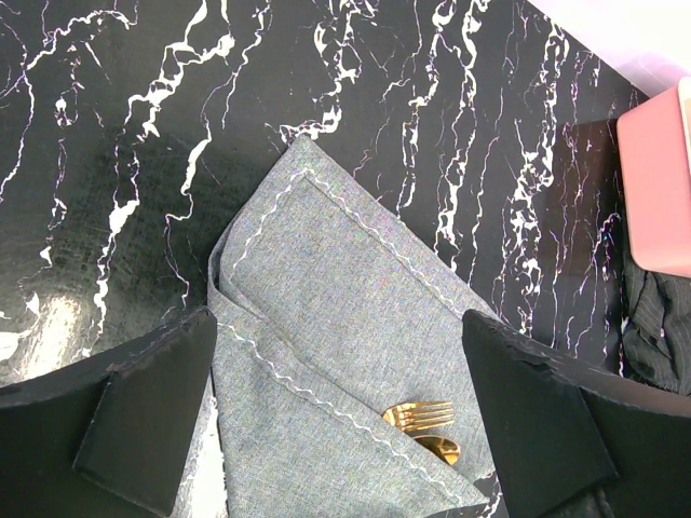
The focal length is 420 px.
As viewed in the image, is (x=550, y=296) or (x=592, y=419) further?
(x=550, y=296)

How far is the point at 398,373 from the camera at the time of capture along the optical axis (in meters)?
0.398

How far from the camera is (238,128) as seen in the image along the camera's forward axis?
344 mm

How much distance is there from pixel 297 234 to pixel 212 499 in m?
0.217

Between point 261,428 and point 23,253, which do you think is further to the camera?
point 261,428

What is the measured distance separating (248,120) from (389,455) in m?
0.323

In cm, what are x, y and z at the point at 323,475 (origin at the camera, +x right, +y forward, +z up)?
(-2.0, 36.0, -18.3)

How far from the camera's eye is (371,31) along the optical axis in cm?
40.8

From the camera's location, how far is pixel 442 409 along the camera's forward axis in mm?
415

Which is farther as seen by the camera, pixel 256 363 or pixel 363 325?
pixel 363 325

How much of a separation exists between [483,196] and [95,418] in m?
0.442

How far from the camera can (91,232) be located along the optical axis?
0.293 m

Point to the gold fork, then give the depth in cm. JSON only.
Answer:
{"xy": [420, 412], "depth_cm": 40.2}

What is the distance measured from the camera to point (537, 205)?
497mm

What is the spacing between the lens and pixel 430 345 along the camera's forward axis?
0.415 metres

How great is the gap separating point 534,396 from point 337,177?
305 mm

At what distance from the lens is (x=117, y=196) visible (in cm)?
30.2

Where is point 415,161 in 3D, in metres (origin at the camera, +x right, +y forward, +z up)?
(0.068, 0.422, 0.102)
